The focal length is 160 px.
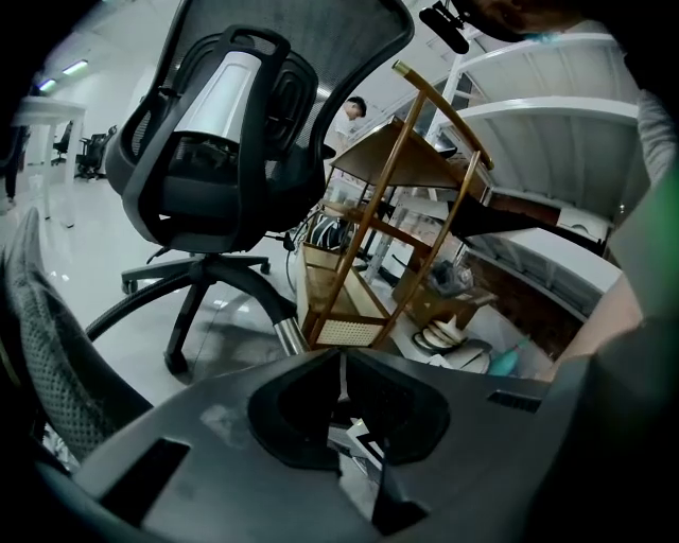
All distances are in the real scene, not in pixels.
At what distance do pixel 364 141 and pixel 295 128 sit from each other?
20.2cm

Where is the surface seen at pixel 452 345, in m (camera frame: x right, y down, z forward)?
(0.333, 0.235, 0.410)

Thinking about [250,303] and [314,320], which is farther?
[250,303]

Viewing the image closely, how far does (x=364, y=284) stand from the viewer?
29.52 inches

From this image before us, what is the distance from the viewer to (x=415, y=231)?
4.533 ft

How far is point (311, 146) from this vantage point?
30.0 cm

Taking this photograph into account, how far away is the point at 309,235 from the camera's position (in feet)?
3.18

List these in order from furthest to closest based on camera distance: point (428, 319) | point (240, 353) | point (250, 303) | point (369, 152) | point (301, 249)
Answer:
point (301, 249) > point (250, 303) > point (428, 319) > point (369, 152) > point (240, 353)

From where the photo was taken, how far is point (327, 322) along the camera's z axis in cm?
44.4

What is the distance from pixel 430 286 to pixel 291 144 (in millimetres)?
561

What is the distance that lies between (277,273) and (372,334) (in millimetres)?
619

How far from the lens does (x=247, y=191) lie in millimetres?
212

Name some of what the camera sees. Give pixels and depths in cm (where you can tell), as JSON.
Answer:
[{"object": "black office chair", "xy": [224, 139]}, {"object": "wooden rattan shelf", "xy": [353, 331], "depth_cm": 49.3}]

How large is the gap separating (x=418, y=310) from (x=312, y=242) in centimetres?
75.5

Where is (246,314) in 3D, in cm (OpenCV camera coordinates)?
(-35.6, 16.8, 52.4)

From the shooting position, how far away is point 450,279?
0.49m

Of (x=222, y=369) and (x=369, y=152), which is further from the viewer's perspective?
(x=369, y=152)

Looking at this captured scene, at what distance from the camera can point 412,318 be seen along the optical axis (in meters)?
0.57
